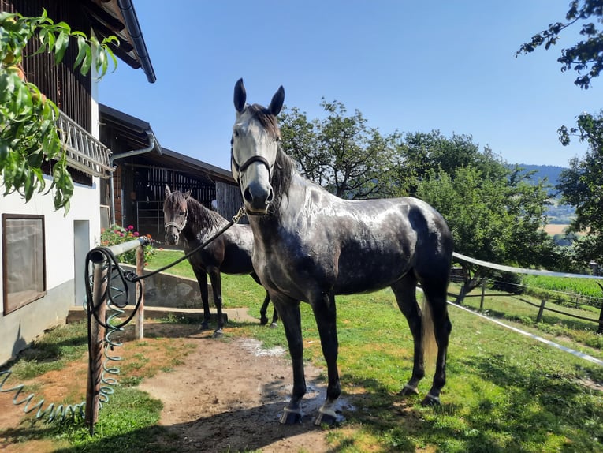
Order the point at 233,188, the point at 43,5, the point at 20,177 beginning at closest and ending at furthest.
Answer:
the point at 20,177 → the point at 43,5 → the point at 233,188

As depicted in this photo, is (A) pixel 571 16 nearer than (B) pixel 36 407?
No

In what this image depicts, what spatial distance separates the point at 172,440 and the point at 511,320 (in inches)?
508

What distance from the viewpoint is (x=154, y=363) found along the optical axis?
14.0ft

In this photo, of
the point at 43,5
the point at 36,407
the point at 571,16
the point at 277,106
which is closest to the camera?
the point at 277,106

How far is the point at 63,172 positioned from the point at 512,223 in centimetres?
2061

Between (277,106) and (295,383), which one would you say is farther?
(295,383)

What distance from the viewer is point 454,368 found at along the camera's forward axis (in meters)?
4.23

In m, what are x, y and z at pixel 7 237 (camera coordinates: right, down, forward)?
(-3.35, 0.13, 4.03)

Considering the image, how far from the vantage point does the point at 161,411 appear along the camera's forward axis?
313cm

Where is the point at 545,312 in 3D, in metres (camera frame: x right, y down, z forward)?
(11.24, 3.93, 16.22)

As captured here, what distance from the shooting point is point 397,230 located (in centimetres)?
322

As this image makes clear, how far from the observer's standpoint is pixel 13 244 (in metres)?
4.18

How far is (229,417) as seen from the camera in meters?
3.07

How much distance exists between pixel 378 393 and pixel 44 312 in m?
4.69

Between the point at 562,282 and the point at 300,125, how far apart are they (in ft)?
92.2

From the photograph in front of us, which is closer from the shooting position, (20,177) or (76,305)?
(20,177)

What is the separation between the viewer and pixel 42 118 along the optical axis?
1.42 meters

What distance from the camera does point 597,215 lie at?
14.3m

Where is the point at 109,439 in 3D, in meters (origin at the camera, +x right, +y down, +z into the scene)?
(-1.42, 1.57, 2.61)

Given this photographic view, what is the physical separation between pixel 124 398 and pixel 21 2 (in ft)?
16.4

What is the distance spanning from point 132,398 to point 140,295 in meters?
1.01

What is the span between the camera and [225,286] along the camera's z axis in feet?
31.5
